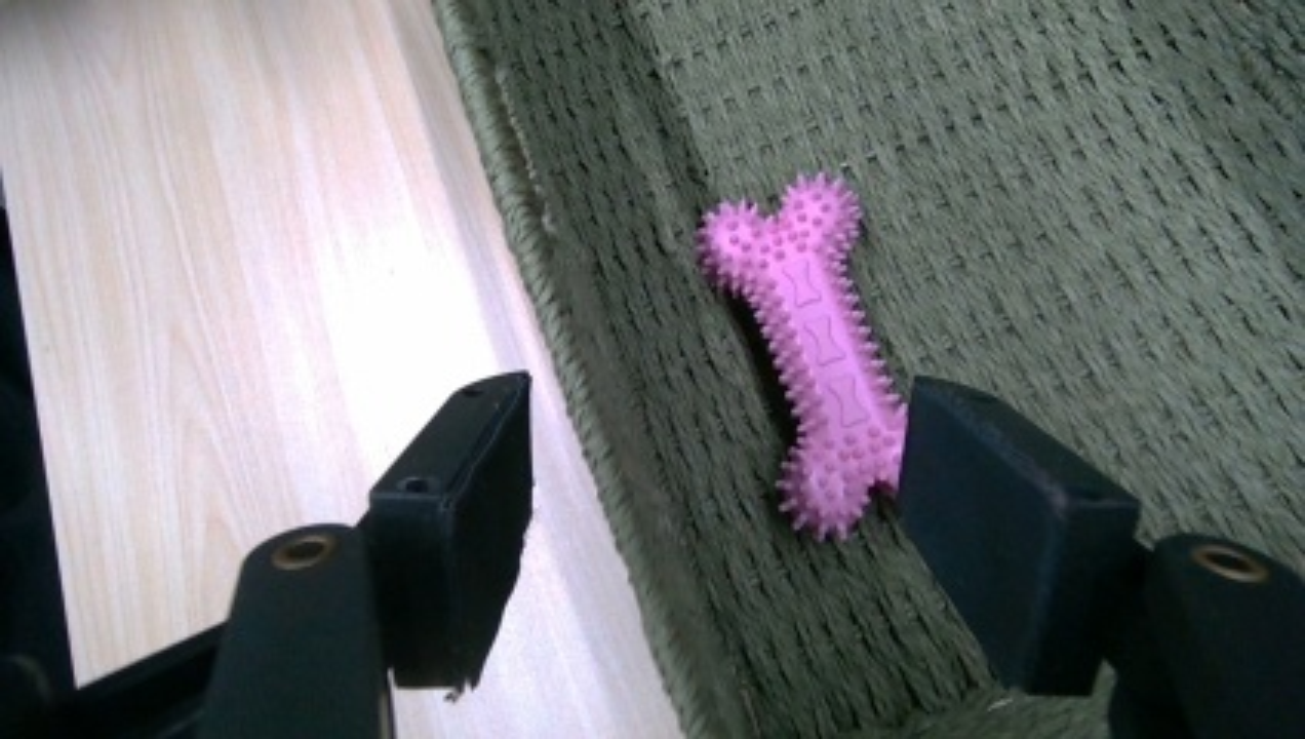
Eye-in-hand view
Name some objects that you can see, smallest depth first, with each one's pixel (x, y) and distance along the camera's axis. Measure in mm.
pink bone toy: [789, 266], 221 mm
green woven mat: [1088, 217], 240 mm

